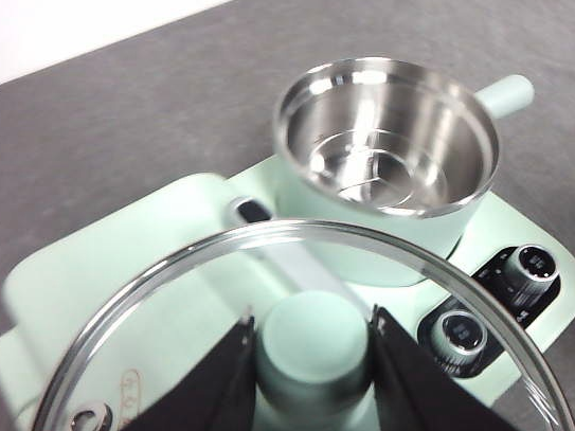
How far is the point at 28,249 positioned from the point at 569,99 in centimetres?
61.5

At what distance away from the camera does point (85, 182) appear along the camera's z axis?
47.7 cm

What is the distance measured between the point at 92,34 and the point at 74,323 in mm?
429

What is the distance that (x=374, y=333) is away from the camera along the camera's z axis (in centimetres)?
11.0

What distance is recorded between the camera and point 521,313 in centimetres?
33.9

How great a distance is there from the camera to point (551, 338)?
0.334m

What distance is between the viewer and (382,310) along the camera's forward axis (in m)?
0.118

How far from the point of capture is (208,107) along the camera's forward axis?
1.800 ft

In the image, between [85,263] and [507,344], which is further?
[85,263]

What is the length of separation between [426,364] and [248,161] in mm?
424

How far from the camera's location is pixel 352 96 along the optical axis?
1.240ft

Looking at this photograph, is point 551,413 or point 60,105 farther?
point 60,105

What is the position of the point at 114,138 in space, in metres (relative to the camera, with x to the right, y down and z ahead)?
(-0.180, -0.081, 0.515)

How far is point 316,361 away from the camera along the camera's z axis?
0.110 m

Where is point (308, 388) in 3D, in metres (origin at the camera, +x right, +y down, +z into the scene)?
(0.005, 0.038, 0.107)

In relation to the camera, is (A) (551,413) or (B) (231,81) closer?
(A) (551,413)

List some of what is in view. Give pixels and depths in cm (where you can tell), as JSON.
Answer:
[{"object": "glass lid", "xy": [126, 380]}, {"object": "small steamer", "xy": [383, 146], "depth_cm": 39.4}]

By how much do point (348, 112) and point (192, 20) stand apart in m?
0.368
